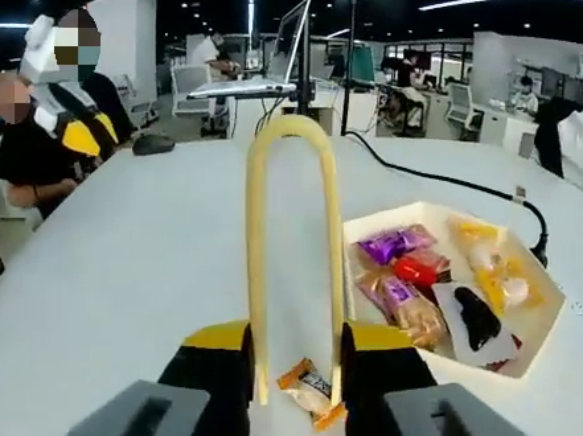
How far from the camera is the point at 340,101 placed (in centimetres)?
193.6

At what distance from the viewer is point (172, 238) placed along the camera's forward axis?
274 millimetres

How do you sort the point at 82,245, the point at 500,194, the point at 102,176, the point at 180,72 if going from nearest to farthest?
1. the point at 82,245
2. the point at 500,194
3. the point at 102,176
4. the point at 180,72

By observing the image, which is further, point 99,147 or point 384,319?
point 99,147

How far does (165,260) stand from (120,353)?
10.7 centimetres

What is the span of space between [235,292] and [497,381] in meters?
0.199

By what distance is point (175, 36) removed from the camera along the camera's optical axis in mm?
4397

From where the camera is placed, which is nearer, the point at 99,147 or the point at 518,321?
the point at 518,321

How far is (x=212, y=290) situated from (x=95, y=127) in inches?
9.50

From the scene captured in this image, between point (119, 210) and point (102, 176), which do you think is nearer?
point (119, 210)

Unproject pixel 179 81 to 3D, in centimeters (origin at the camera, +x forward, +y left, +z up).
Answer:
(236.0, 112.7, 133.6)

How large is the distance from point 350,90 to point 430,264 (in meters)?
1.923

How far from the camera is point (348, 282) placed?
18.3 cm

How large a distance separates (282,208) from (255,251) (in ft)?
0.864

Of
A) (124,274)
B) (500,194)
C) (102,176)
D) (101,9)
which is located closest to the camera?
(124,274)

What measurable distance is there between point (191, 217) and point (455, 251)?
29.4cm

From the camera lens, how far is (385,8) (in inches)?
58.58

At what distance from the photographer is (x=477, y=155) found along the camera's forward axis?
628 millimetres

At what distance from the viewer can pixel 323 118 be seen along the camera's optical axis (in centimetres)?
212.3

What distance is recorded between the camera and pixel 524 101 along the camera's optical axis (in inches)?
108.90

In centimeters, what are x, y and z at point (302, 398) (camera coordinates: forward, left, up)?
(13.2, -0.5, -10.1)

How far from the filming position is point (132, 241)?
0.866 ft

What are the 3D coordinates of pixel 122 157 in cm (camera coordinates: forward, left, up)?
(51.4, 36.8, 12.4)
